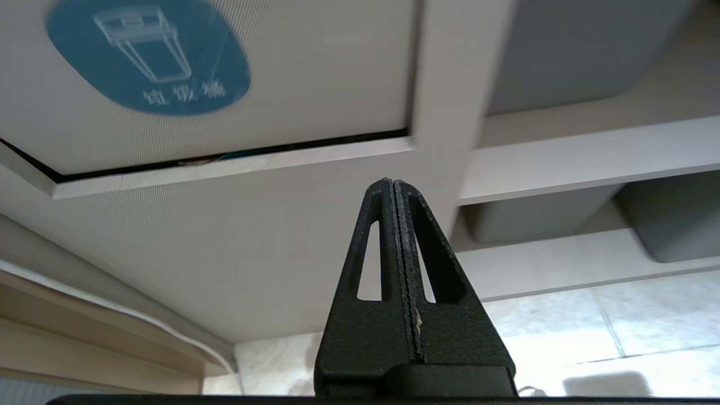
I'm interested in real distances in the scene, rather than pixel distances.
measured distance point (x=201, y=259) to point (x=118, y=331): 16.8 centimeters.
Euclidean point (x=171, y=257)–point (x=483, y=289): 59.3 centimeters.
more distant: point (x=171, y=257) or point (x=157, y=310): Point (x=157, y=310).
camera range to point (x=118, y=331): 44.9 centimeters.
